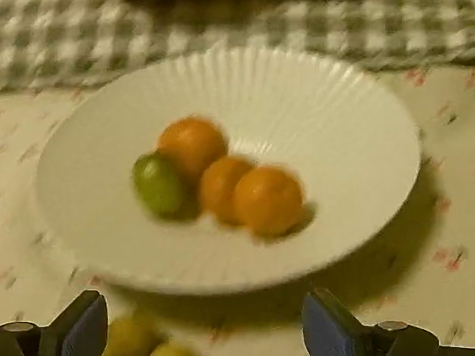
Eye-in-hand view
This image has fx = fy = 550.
<question>With respect to the green oval fruit @ <161, 189>, is the white plate @ <314, 116> on the right or the left as seen in the photo?</question>
<answer>Right.</answer>
<question>Is the measured width of the green oval fruit @ <161, 189> below 0.01 meters?</question>
<answer>No.</answer>
<question>To put the white plate @ <314, 116> at the green oval fruit @ <161, 189>, which way in the frame must it move? Answer with up or down.</question>
<answer>Down.</answer>
